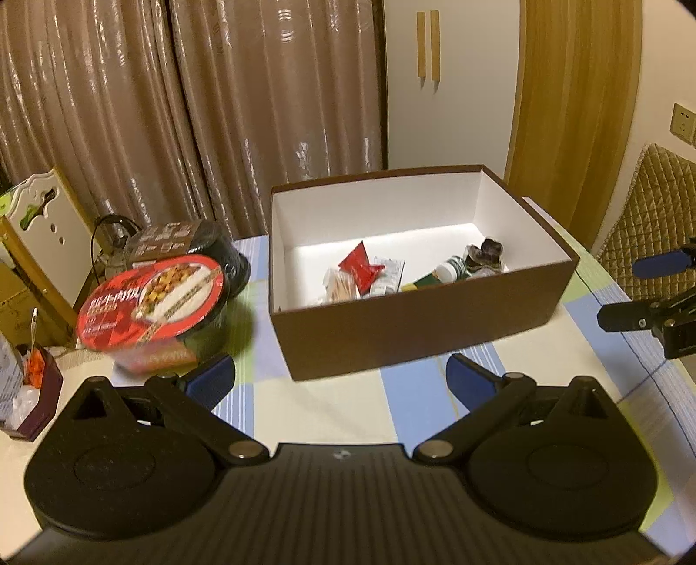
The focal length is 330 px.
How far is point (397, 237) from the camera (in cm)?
52.9
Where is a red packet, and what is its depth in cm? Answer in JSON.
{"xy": [356, 264], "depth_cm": 44.2}
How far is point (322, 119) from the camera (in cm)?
123.6
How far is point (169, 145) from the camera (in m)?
1.14
